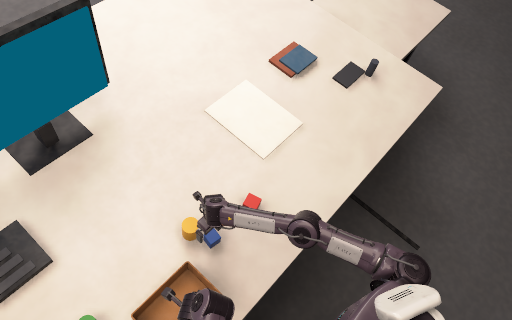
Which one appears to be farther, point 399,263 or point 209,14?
point 209,14

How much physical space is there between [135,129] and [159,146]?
0.467ft

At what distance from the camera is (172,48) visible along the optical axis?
2.10m

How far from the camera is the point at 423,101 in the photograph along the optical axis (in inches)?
84.61

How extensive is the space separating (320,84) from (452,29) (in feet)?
7.87

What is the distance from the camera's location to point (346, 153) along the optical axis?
189.4 cm

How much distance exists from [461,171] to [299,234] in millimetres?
2240

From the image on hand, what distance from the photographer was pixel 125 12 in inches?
86.47

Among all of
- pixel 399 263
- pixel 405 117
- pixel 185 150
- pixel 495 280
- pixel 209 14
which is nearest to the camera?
pixel 399 263

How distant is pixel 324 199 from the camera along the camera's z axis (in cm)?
174.5

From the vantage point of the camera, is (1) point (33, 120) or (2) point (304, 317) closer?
(1) point (33, 120)

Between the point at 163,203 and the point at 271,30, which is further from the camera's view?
the point at 271,30

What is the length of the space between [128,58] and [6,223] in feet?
3.15

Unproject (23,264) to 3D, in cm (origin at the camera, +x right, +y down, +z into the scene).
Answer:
(-82.2, 36.9, 141.3)

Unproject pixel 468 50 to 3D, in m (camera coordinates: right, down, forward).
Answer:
(1.935, -0.997, 3.640)

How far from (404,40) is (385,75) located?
1.620ft

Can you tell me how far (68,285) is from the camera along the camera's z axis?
55.80 inches

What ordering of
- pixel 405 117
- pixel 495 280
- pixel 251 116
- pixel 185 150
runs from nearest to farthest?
pixel 185 150
pixel 251 116
pixel 405 117
pixel 495 280

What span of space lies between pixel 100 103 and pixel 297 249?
1.11m

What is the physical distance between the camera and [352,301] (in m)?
2.28

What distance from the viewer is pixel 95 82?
1665 millimetres

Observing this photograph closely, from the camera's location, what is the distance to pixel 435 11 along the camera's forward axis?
2.76m

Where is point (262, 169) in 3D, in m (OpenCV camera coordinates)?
(0.029, 0.042, 1.783)
